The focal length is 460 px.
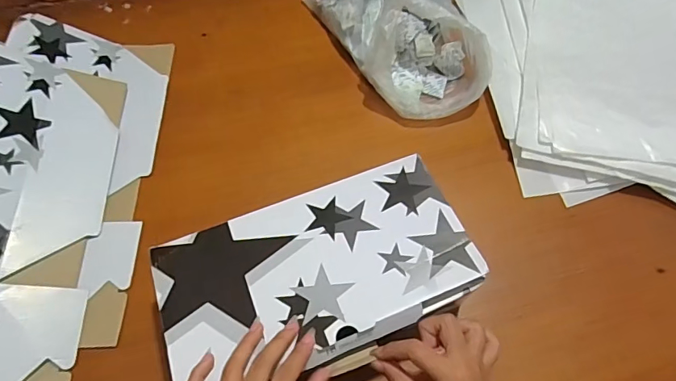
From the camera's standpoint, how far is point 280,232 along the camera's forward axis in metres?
0.433

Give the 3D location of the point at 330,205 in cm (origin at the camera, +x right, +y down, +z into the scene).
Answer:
(-0.7, 1.4, 44.4)

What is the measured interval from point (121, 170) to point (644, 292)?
63.3 centimetres

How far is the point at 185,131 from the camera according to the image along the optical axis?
0.599 metres

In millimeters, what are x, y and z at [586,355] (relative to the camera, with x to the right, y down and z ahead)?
(264, 175, 479)

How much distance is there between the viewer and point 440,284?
15.70 inches

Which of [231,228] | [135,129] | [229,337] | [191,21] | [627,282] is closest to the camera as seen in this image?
[229,337]

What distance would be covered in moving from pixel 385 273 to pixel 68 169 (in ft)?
1.294

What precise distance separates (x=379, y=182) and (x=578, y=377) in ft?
0.950

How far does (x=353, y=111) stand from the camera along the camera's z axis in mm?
620

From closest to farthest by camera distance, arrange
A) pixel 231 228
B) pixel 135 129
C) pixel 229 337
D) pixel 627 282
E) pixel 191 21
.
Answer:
pixel 229 337 < pixel 231 228 < pixel 627 282 < pixel 135 129 < pixel 191 21

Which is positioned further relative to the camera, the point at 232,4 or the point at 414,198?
the point at 232,4

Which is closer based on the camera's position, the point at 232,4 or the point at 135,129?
the point at 135,129

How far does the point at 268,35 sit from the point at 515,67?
14.18 inches

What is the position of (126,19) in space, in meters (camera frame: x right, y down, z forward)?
(-0.311, -0.251, 0.678)

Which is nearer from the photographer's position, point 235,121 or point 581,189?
point 581,189

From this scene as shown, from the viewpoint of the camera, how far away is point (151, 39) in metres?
0.661

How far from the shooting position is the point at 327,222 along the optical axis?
43.5cm

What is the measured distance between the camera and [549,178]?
56.0 cm

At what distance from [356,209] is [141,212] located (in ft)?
0.898

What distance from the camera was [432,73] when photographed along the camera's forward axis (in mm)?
635

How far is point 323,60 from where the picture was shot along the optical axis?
25.96 inches

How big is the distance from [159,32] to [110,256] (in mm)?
338
